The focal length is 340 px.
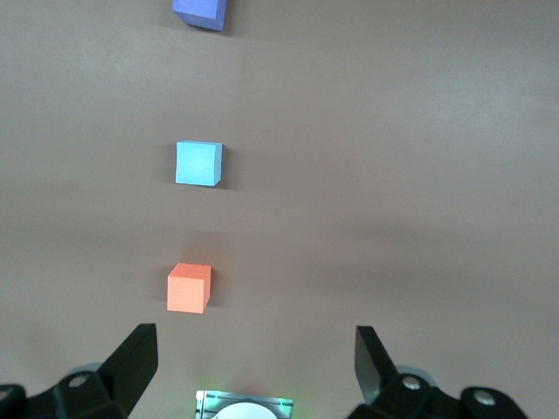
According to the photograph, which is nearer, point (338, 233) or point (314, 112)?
point (314, 112)

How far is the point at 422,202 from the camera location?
0.588 meters

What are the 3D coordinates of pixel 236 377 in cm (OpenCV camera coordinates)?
(-9.1, 33.3, 67.2)

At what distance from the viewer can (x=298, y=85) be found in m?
0.538

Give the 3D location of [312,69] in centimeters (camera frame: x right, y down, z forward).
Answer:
(4.8, -22.4, 53.3)

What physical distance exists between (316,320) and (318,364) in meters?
0.098

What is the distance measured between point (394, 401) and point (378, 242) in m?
0.527

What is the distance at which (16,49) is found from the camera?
0.519m

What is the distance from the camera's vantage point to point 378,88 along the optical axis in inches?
21.29

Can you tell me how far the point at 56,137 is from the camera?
0.552m

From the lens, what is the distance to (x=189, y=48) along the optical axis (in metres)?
0.523

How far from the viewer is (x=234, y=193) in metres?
0.580

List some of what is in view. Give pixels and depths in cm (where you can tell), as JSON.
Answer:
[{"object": "blue block", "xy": [199, 163], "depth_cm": 50.5}, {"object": "purple block", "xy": [200, 11]}, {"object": "orange block", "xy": [189, 288], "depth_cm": 55.8}]

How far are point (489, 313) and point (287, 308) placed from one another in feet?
1.273

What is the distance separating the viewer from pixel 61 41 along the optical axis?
1.697 feet

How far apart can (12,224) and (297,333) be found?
1.800 feet

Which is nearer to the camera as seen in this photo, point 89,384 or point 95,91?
point 89,384
